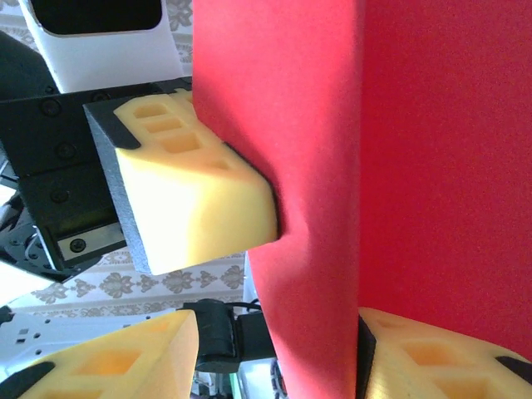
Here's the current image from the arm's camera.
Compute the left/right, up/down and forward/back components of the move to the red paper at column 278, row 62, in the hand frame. 1mm to the right, 69mm up, 4mm back
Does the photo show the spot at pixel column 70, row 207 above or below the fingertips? above
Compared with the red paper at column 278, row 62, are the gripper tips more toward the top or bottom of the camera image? bottom
